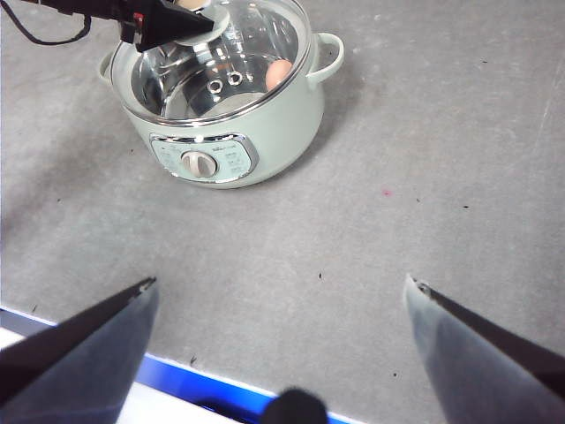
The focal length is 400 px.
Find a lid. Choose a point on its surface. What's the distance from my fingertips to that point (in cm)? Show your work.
Where the fingertips would meet: at (289, 287), depth ≈ 13.4 cm
Lid: at (238, 53), depth ≈ 53.4 cm
Forward = object depth − fingertip depth = 53.4 − 13.4 = 40.0 cm
Right of the fingertips ≈ -6.8 cm
Down from the fingertips ≈ -23.7 cm
Distance = √(forward² + right² + down²) = √(40.0² + (-6.8)² + (-23.7)²) = 47.0 cm
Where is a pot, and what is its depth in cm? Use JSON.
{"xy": [238, 124], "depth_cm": 41.1}
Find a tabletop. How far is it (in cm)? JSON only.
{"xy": [397, 203], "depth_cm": 47.2}
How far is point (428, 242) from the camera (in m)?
0.441
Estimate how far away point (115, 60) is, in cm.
47.6
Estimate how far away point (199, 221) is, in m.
0.505
